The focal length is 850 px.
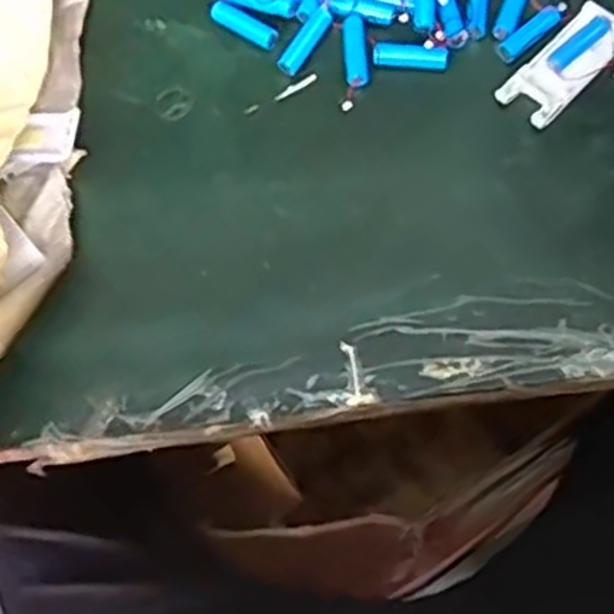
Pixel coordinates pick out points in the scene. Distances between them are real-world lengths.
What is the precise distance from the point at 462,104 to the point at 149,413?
0.286 meters

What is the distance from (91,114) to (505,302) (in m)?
0.302

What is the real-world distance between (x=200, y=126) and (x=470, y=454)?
2.443ft

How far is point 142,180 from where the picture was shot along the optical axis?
558 mm

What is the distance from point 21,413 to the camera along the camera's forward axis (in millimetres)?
508

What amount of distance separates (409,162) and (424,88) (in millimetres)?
58

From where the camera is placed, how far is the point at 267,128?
577 mm

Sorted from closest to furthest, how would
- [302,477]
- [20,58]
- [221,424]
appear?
[221,424], [20,58], [302,477]

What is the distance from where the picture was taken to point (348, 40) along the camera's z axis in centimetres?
59.2

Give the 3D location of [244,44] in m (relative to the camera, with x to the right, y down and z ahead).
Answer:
(-0.043, -0.183, 0.601)

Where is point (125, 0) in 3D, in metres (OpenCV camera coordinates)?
(-0.130, -0.220, 0.621)

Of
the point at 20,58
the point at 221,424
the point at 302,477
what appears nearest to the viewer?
the point at 221,424

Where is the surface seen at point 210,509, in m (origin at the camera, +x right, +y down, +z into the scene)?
(-0.085, 0.180, 0.763)

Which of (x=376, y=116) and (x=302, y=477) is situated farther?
(x=302, y=477)

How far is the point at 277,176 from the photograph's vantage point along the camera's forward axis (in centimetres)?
55.4

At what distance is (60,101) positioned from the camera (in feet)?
1.973

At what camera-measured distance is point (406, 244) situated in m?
0.535

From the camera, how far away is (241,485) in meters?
0.769

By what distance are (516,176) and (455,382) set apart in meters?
0.146

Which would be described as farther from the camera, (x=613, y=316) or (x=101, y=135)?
(x=101, y=135)

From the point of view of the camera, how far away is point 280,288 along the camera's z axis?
0.523 metres

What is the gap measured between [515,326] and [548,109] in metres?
0.153

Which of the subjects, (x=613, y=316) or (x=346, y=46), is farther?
(x=346, y=46)
